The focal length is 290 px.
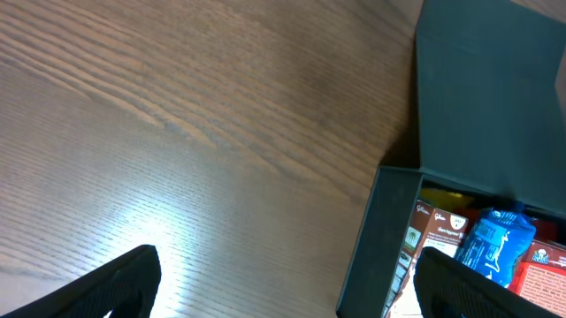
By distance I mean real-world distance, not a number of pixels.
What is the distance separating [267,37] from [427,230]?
257mm

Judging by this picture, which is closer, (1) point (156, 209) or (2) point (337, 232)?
(1) point (156, 209)

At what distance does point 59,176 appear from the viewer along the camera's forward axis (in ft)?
0.943

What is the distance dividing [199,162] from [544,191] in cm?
35.6

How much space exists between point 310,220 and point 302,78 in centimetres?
16.0

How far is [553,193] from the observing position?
29.0 cm

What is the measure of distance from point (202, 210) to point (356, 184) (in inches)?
6.94

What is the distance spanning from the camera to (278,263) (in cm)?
32.4

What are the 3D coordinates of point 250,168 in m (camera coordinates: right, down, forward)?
(-0.038, 0.010, 0.315)

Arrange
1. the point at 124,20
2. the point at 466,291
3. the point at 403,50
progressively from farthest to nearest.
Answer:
the point at 403,50, the point at 124,20, the point at 466,291

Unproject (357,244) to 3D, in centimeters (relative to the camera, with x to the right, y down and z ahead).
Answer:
(8.5, 9.9, 33.5)

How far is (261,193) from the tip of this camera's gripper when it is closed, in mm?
224

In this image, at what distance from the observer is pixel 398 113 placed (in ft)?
1.105

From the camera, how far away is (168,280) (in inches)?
12.11

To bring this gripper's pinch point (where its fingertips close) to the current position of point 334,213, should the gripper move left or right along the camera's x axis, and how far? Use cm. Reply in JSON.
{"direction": "right", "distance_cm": 5.8}

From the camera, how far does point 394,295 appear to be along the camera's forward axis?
0.911 feet

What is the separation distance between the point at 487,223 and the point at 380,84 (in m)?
0.181

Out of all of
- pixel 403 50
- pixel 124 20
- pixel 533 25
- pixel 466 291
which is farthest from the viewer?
pixel 533 25

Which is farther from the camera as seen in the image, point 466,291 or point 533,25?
point 533,25

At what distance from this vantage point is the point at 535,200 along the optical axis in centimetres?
27.9

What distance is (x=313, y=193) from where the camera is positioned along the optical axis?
0.326 meters

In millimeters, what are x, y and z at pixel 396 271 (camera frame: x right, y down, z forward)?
(110, 111, 283)

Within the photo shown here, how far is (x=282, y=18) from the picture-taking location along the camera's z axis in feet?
1.025

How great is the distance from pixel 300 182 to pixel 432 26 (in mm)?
243

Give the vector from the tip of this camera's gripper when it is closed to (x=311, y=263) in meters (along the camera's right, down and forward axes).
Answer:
(0.031, 0.086, 0.235)

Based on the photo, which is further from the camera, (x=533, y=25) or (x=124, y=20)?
(x=533, y=25)

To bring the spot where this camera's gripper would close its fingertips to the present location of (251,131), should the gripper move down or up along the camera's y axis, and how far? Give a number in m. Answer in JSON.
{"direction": "up", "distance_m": 0.065}
